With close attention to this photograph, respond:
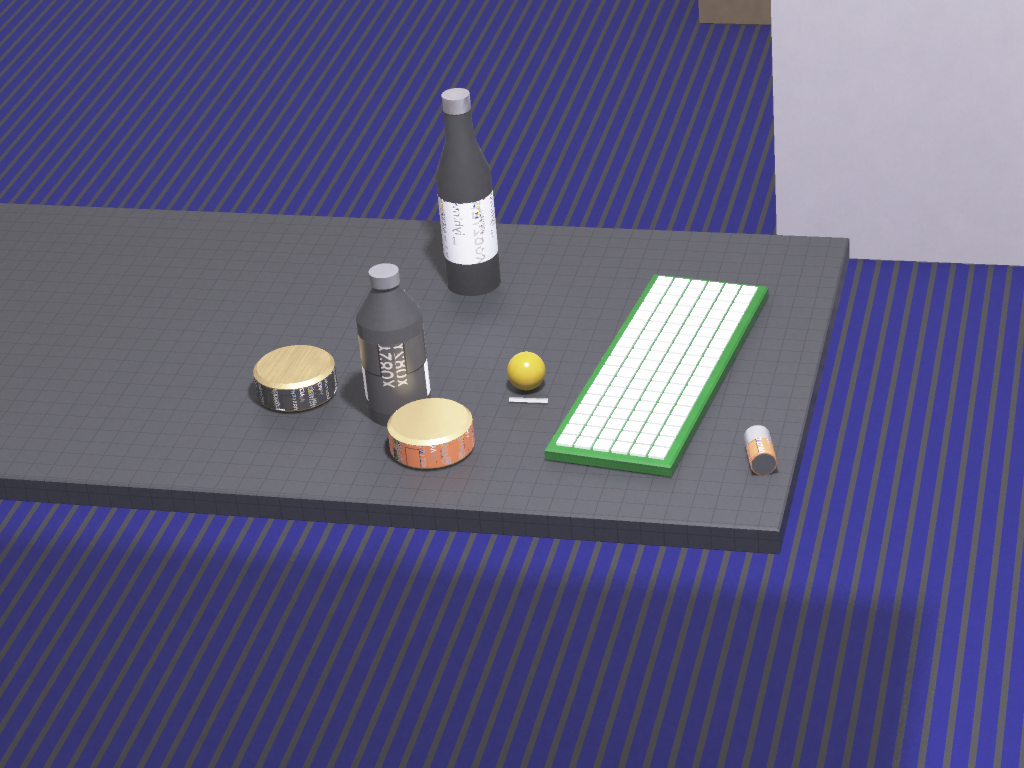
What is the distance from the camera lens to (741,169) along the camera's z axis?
5.023 metres

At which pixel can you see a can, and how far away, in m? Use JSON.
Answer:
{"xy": [295, 378], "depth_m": 2.596}

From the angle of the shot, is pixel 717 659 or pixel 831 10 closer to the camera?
pixel 717 659

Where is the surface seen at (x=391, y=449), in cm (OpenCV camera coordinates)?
(-12.0, 6.5, 251.2)

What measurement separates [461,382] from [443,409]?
0.112 metres

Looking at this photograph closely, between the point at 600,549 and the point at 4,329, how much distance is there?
4.577ft

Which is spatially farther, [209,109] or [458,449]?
[209,109]

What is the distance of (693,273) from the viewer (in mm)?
2788

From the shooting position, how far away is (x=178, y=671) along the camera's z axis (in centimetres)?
378.2

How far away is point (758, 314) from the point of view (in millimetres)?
2697

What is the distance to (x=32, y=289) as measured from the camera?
2875mm

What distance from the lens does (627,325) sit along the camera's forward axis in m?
2.676

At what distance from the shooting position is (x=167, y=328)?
2775 millimetres

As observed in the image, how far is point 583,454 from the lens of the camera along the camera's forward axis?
2474 mm

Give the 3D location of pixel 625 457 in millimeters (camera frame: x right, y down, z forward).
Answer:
(111, 72, 2462)

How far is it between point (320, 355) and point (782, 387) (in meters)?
0.480

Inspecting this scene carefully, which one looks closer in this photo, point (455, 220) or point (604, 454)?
point (604, 454)

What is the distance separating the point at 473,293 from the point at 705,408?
0.361 metres
